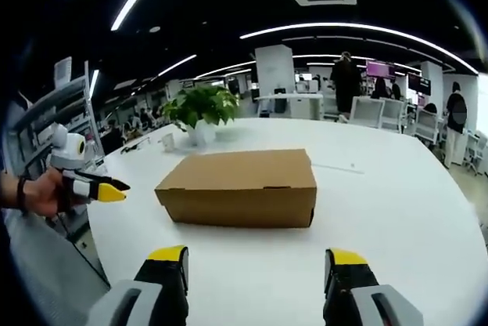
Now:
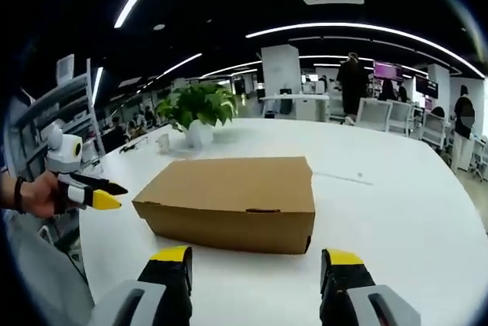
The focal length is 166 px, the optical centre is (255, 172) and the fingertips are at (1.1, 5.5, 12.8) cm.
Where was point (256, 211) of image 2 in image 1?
[269, 188]
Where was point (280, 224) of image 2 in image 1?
[288, 199]
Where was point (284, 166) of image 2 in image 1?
[288, 156]
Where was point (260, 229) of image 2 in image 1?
[271, 204]
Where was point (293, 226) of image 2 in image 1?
[298, 201]
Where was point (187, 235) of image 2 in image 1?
[204, 218]
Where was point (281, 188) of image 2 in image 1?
[287, 172]
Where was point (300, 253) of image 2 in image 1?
[305, 226]
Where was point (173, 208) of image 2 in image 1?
[195, 191]
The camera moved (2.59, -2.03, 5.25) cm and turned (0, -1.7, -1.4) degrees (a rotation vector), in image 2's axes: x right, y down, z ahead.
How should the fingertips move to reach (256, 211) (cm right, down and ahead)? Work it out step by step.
Same point in image 1: (269, 188)
Lens distortion: small
Corrected for the turn = (269, 188) rotated by (0, 1.7, 1.4) degrees = (274, 188)
Parallax in y = 188 − 211 = -23 px
Pixels from centre = 188 − 172 = 16 px
Depth = (focal length × move down − pixels from centre × move ahead) ÷ parallax = (166 × (-2.03) − 16 × 5.25) ÷ (-23) = (-336.98 − 84) ÷ (-23) = -420.98 ÷ (-23) = 18.3 cm
Right of the camera = (x − centre x) × depth ÷ focal length = (256 − 255) × 18.3 ÷ 166 = 0.1 cm
Down from the camera = (y − centre y) × depth ÷ focal length = (211 − 172) × 18.3 ÷ 166 = 4.3 cm
From the fingertips = (right, down, depth) − fingertips = (0.1, 4.3, 18.3) − (1.1, 5.5, 12.8) = (-1.0, -1.2, 5.5) cm
If I closed now, would that point be between the fingertips? no
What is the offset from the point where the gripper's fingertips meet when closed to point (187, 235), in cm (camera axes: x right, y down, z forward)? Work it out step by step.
Same point in image 1: (204, 218)
Lens distortion: too large to triangulate
Depth by eye ≈ 24.1 cm
Right of the camera ≈ -11.2 cm
Down from the camera ≈ 10.3 cm
From the fingertips = (right, down, depth) − fingertips = (-11.2, 10.3, 24.1) − (1.1, 5.5, 12.8) = (-12.3, 4.8, 11.3) cm
If I closed now, would that point be between the fingertips? no
